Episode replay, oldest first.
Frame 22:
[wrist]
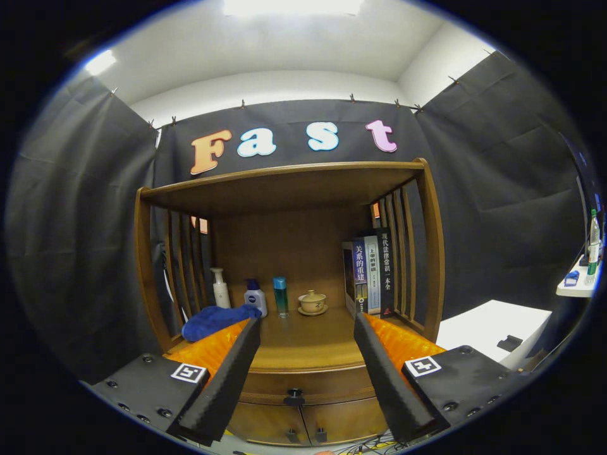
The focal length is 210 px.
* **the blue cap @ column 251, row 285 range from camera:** 53 centimetres
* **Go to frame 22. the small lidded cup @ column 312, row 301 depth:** 50 centimetres
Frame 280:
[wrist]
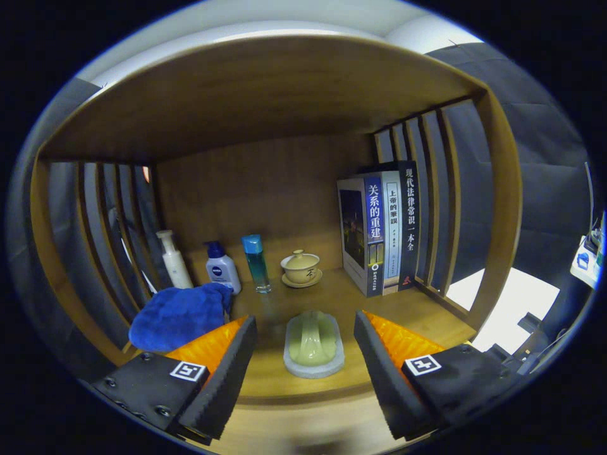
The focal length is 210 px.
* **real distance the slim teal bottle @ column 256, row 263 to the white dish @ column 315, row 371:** 25 centimetres
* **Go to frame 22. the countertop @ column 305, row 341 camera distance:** 37 centimetres
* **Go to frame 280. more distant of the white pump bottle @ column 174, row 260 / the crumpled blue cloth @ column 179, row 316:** the white pump bottle
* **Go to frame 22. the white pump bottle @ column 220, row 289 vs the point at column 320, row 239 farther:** the point at column 320, row 239
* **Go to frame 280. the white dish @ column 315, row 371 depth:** 17 centimetres
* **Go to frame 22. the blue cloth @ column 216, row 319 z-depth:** 39 centimetres
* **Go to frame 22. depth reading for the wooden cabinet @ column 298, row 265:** 60 centimetres
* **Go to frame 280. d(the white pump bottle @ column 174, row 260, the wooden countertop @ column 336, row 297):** 32 centimetres
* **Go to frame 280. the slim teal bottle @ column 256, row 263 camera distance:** 37 centimetres
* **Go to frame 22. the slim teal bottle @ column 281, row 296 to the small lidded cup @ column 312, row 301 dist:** 9 centimetres
